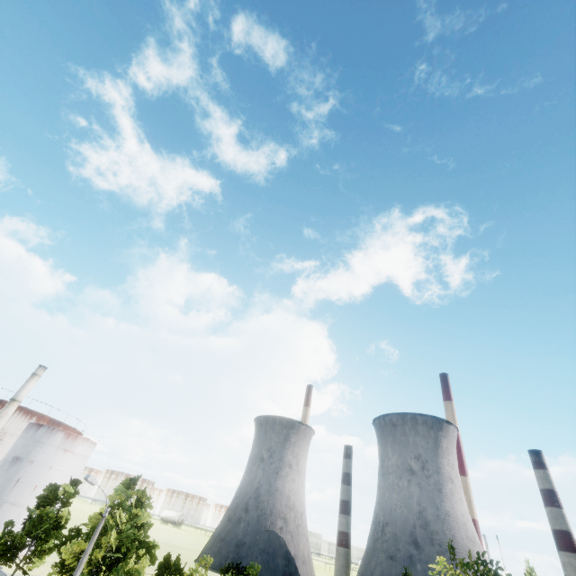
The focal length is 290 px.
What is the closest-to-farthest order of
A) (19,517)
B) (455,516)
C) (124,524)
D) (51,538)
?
(124,524) < (51,538) < (19,517) < (455,516)

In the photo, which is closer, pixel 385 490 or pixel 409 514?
pixel 409 514

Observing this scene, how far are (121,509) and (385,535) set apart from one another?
72.4 m

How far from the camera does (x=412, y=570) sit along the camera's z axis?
6075 centimetres

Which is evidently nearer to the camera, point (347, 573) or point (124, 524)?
point (124, 524)

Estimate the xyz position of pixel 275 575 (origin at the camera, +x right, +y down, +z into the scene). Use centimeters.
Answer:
(-323, 7644, 7656)

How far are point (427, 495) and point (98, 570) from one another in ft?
249

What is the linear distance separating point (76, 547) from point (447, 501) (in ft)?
266

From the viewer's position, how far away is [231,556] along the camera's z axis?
261 ft

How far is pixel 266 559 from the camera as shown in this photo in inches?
3100

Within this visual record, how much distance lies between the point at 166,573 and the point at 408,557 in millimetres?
69888

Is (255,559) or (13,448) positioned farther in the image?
(255,559)

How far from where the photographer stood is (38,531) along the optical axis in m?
26.7

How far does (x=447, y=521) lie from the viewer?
66.8 m

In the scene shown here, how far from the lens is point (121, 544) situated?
1991 centimetres

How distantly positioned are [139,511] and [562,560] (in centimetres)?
8759

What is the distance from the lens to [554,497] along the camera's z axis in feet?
216

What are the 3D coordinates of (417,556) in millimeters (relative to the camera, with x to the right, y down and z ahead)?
(27971, 58184, 62375)

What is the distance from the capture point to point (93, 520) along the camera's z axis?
71.6 ft

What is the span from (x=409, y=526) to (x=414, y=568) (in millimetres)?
7469

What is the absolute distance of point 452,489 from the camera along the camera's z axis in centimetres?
7256

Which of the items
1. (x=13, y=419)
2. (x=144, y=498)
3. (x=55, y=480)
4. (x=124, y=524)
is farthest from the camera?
(x=13, y=419)

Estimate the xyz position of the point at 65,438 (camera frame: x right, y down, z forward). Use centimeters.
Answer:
(-4160, 2815, 5378)
